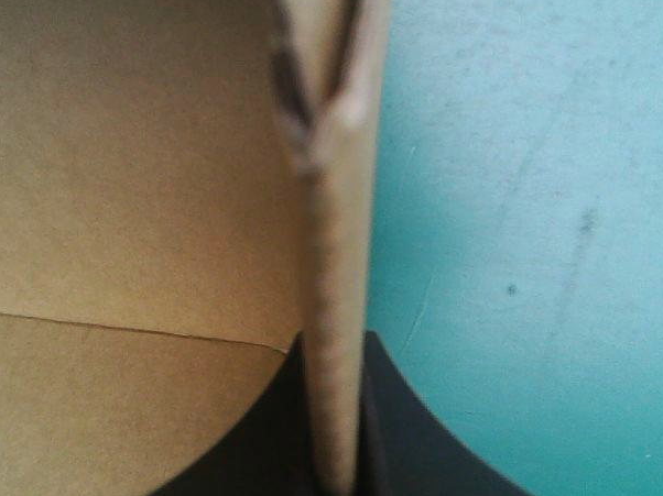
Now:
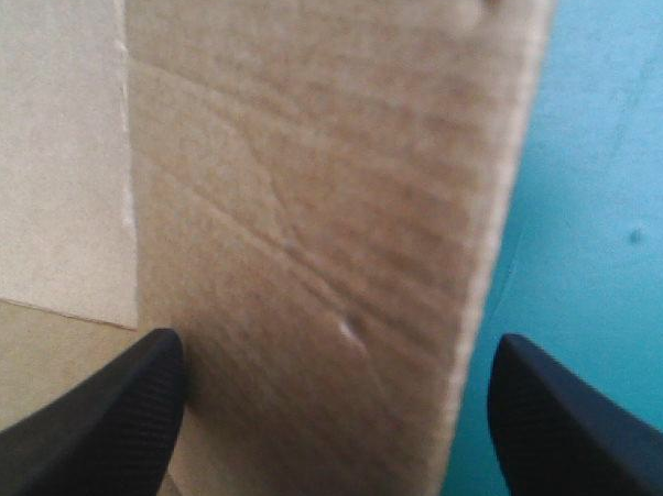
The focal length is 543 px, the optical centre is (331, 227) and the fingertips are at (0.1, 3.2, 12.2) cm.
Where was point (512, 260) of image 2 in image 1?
[423, 301]
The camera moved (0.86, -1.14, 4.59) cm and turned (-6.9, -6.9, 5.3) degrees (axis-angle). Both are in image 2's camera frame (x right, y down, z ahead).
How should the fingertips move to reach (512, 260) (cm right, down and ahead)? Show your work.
Match in image 1: (423, 301)
Lens distortion: small
Without the rotation = (423, 301) rotated by (6.9, 6.9, -5.3) degrees = (495, 224)
Parallax in y = 224 - 260 = -36 px
Pixels from centre = 224 - 227 = -3 px
Depth = (focal length × move down - pixels from centre × move ahead) / parallax = (543 × (-1.14) - (-3) × 4.59) / (-36) = (-619.02 - (-13.77)) / (-36) = -605.25 / (-36) = 16.8 cm
Right of the camera = (x - centre x) × depth / focal length = (512 - 331) × 16.8 / 543 = 5.6 cm
Down from the camera = (y - centre y) × depth / focal length = (260 - 227) × 16.8 / 543 = 1.0 cm
Offset = (right, down, depth) - fingertips = (5.6, 1.0, 16.8) - (0.1, 3.2, 12.2) = (5.5, -2.2, 4.6) cm
Between the fingers? no
